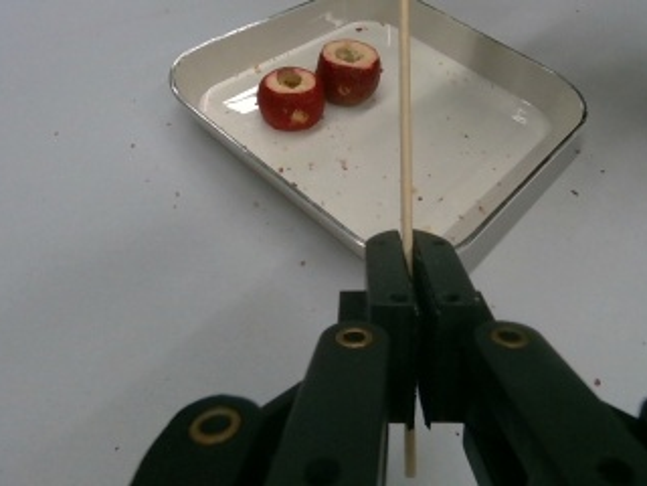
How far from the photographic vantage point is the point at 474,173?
0.187 metres

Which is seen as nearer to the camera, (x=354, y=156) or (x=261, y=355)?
(x=261, y=355)

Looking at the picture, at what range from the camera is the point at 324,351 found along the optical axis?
67 millimetres

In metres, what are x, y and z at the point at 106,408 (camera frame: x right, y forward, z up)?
(-0.061, 0.128, -0.047)

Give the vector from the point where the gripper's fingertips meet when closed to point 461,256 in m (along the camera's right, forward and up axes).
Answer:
(0.034, 0.052, 0.001)

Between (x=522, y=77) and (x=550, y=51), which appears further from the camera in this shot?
(x=550, y=51)

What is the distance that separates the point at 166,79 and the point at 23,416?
15.6 centimetres

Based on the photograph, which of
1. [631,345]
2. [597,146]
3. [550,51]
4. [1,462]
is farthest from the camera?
[550,51]

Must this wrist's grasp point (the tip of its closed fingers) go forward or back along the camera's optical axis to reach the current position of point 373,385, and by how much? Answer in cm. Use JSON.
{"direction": "back", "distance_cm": 5.2}

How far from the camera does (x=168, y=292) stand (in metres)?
0.150

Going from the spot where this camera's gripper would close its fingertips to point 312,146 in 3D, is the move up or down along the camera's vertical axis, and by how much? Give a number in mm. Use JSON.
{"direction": "up", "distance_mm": 48}

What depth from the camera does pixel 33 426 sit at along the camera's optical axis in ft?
0.409

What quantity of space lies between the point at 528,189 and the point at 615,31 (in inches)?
7.30

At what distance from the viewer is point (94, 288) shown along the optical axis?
150 millimetres

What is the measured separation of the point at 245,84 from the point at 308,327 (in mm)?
130

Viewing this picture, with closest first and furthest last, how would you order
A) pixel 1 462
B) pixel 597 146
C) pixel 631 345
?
pixel 1 462 → pixel 631 345 → pixel 597 146

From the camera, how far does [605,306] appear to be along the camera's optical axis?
0.154 metres

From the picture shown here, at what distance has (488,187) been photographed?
183mm

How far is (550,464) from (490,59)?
22.7cm

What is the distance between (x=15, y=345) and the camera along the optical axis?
0.138m

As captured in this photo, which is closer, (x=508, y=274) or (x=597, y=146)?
(x=508, y=274)

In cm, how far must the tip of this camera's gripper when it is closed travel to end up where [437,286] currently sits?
3.4

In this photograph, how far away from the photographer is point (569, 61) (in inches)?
9.98

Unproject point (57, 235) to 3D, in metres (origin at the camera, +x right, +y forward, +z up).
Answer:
(-0.094, 0.161, 0.002)

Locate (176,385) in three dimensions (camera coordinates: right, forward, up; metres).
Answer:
(-0.043, 0.132, -0.042)

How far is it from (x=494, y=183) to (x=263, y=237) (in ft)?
0.332
